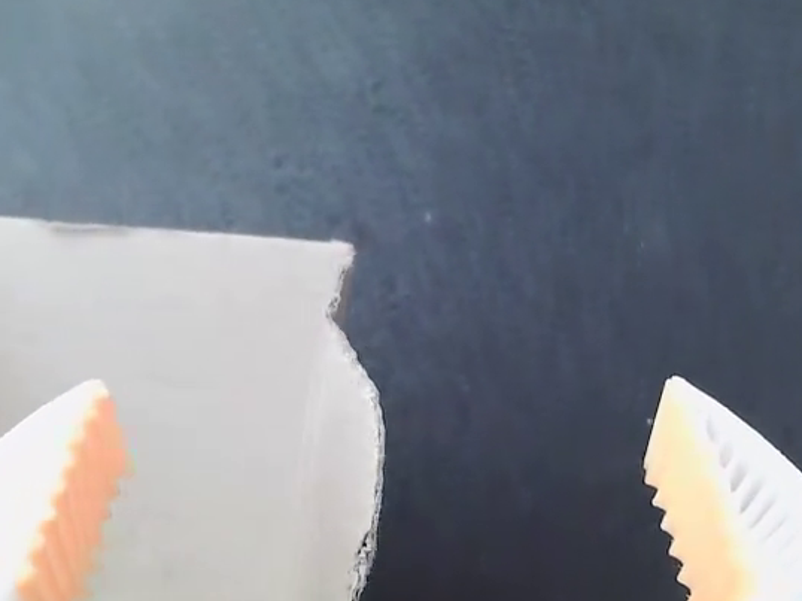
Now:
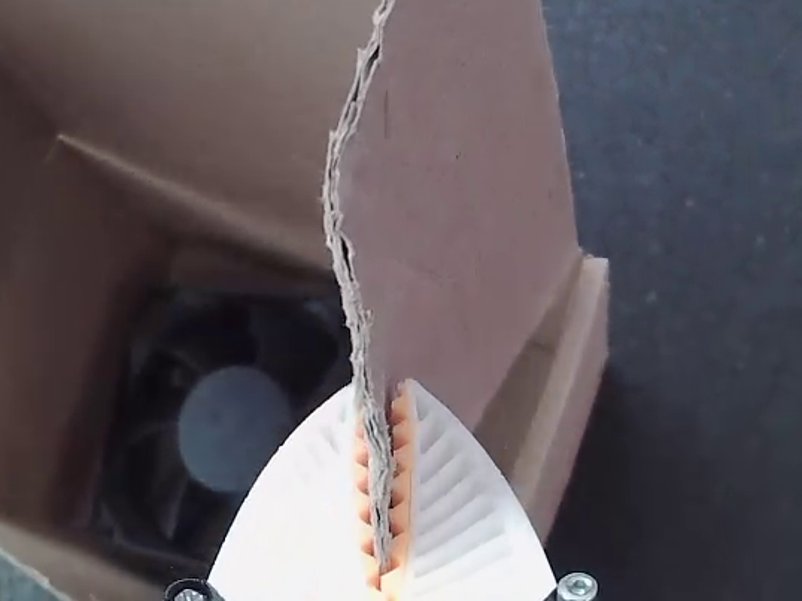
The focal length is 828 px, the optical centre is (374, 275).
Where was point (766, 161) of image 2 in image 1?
[572, 506]
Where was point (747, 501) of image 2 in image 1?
out of view
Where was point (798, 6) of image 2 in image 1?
[625, 301]
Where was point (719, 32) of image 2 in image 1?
[528, 354]
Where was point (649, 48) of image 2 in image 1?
[448, 386]
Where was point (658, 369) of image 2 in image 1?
out of view
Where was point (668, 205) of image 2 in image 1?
[462, 565]
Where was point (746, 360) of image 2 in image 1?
out of view
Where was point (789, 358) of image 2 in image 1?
out of view
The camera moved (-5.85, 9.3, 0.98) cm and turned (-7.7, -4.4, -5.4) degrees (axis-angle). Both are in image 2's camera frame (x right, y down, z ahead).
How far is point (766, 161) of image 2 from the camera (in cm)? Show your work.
Match in image 1: (572, 506)
Lens distortion: too large to triangulate
Depth ≈ 26.5 cm
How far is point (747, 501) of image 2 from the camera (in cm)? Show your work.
Match in image 1: out of view, so can't triangulate
Depth ≈ 22.9 cm
